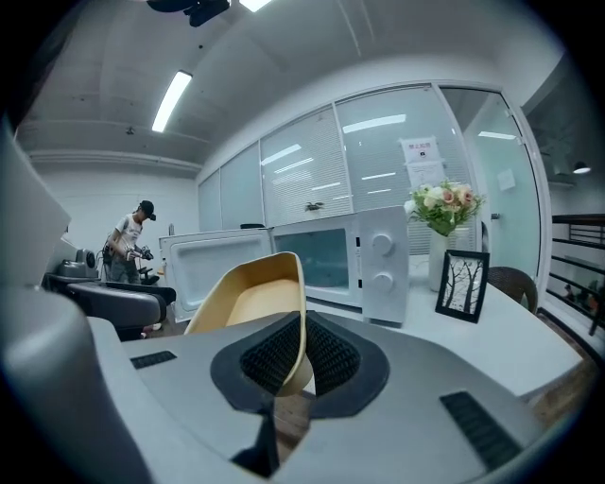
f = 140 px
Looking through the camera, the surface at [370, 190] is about 1143 mm away.
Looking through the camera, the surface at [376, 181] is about 1105 mm away.
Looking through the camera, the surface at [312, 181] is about 1402 mm away.
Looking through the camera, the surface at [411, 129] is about 876 mm away.
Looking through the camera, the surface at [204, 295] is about 360 mm away.
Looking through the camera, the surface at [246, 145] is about 1850 mm away.
